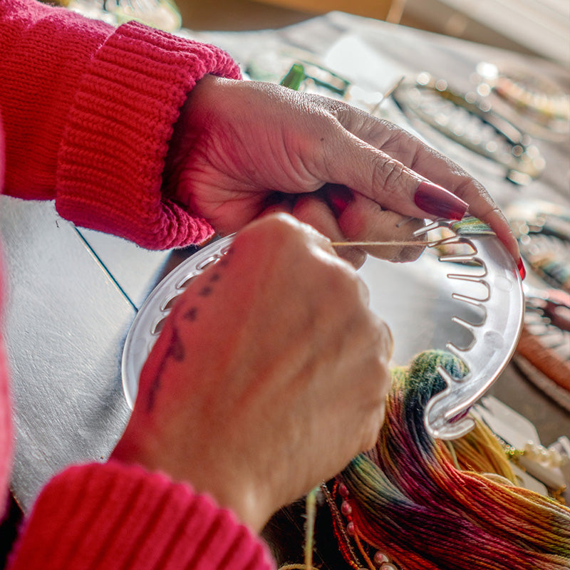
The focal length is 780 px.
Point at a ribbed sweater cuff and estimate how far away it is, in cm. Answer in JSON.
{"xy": [132, 135], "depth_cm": 32.2}
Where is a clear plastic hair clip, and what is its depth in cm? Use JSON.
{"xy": [475, 357], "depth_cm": 31.4}
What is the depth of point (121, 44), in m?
0.335
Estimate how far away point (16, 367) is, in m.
0.298
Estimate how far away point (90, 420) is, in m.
0.297
